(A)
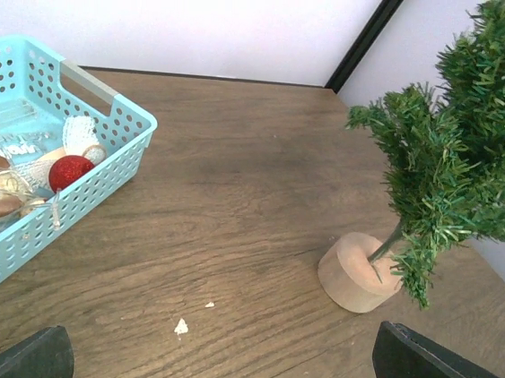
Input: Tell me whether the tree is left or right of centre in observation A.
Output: right
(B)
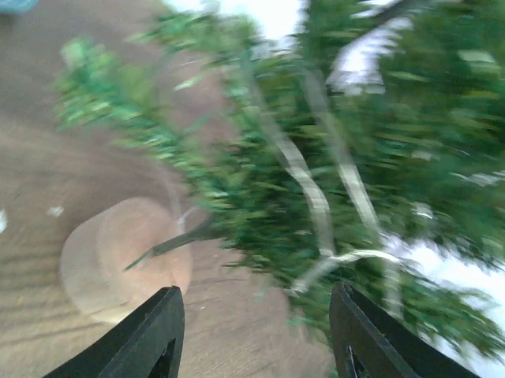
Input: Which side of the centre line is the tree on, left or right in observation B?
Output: right
